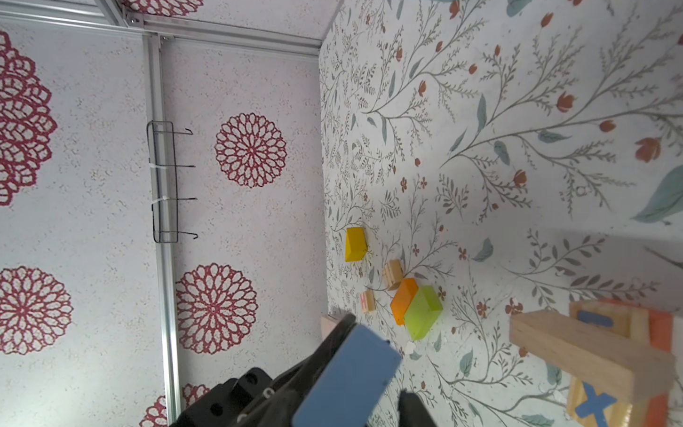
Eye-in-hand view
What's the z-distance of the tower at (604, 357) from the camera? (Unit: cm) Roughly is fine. 13 centimetres.
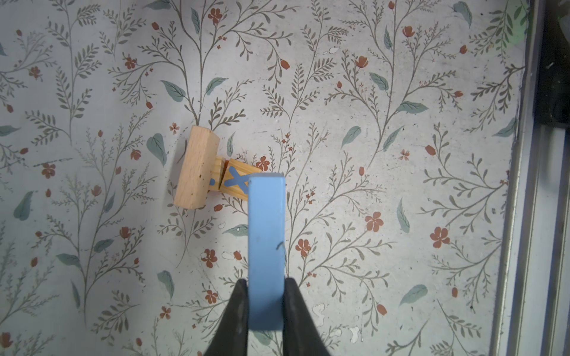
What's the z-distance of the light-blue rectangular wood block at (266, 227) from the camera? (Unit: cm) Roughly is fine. 8 centimetres.
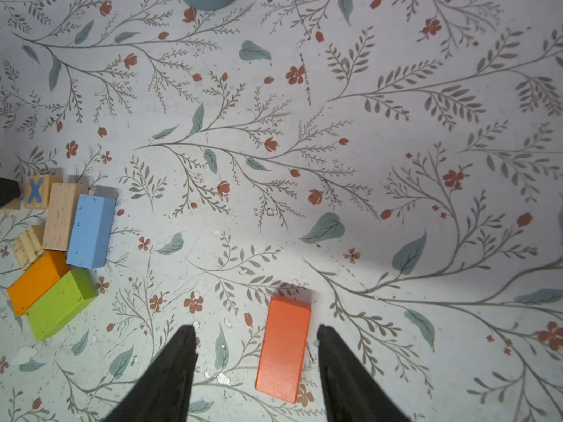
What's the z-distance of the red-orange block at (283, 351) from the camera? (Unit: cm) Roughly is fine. 17 centimetres.
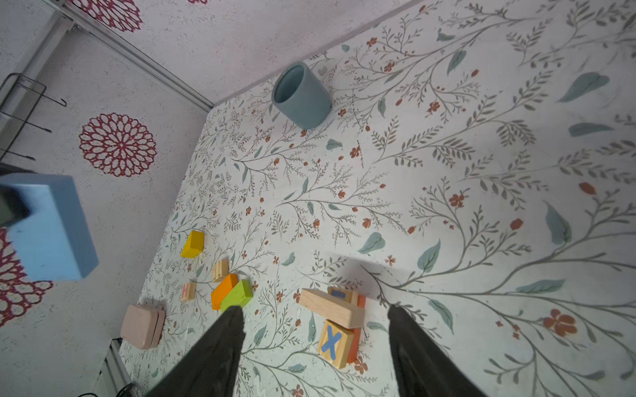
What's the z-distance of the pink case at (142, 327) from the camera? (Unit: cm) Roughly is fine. 48 centimetres.
